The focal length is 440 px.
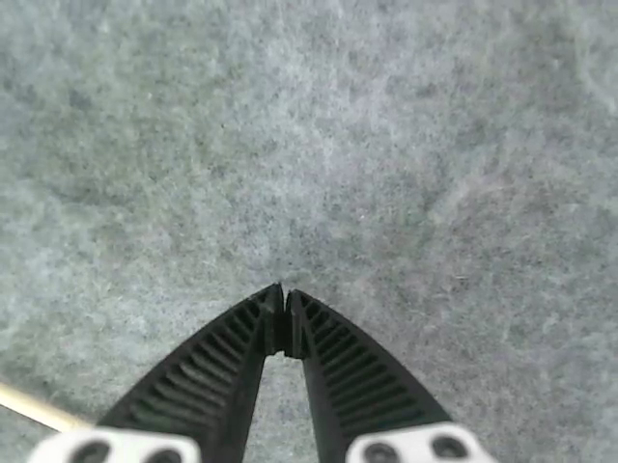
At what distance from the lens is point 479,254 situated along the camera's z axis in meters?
0.14

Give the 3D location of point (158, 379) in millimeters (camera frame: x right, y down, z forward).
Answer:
(-30, 31, 90)

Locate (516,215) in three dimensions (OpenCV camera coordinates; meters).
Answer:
(0.065, -0.003, 0.136)

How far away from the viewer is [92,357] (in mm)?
139

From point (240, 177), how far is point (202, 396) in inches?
2.71

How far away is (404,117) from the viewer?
0.440 ft

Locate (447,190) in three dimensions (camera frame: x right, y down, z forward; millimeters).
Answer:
(44, -11, 135)

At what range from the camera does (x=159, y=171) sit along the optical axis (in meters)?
0.14

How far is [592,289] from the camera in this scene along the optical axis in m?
0.14

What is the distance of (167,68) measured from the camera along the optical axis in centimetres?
13.1

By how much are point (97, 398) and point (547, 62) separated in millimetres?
173

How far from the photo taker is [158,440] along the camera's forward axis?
7.4cm

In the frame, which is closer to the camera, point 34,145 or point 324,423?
point 324,423

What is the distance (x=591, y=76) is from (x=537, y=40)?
2.0 centimetres

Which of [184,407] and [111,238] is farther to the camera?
[111,238]

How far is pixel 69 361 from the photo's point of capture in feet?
0.46

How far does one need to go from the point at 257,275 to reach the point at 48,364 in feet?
0.24

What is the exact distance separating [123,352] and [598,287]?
0.495 ft

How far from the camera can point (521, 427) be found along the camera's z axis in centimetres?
14.2

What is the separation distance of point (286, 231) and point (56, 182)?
0.233ft
